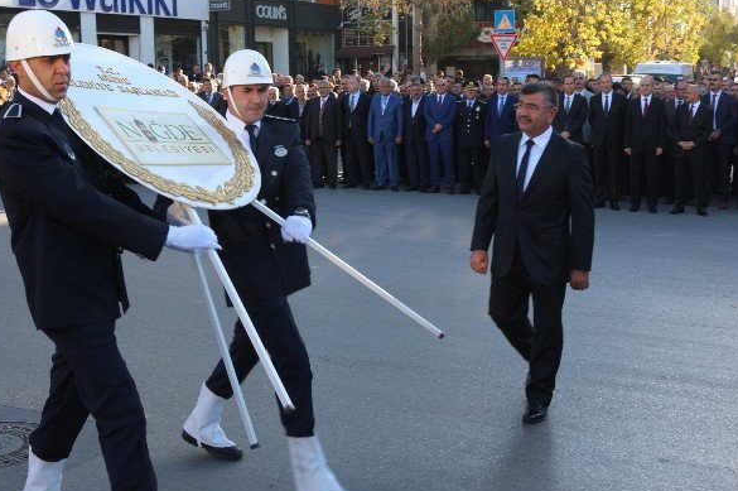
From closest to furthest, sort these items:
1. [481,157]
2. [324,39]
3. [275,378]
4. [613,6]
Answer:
[275,378]
[481,157]
[613,6]
[324,39]

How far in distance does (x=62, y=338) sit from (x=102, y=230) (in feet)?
1.58

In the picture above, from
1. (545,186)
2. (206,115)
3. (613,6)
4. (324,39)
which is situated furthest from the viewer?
(324,39)

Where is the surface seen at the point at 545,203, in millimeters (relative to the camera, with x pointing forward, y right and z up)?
(5415, 1029, 242)

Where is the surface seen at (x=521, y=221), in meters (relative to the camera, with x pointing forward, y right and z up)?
(5.46, 0.90, 0.14)

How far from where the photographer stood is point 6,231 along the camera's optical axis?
11919 millimetres

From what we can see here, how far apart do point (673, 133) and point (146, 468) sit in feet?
40.0

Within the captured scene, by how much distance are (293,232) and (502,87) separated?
12222mm

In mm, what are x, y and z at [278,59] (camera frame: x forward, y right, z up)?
(39961, -3905, 7973)

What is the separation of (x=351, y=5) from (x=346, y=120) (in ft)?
96.5

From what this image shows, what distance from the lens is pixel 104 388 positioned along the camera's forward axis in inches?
141

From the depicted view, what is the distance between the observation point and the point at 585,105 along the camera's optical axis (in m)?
14.9

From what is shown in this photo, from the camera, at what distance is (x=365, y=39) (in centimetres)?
4946

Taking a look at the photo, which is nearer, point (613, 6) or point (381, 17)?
point (613, 6)

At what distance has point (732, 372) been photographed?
243 inches

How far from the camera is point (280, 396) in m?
3.47

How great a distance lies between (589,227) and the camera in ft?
17.4

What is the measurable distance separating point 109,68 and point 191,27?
31486 millimetres

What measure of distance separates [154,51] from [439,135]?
19.2 meters

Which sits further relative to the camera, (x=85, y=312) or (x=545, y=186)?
(x=545, y=186)

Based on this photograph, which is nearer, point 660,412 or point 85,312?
point 85,312

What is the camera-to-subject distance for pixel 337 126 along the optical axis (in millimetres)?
17545

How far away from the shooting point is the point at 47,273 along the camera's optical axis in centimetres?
356
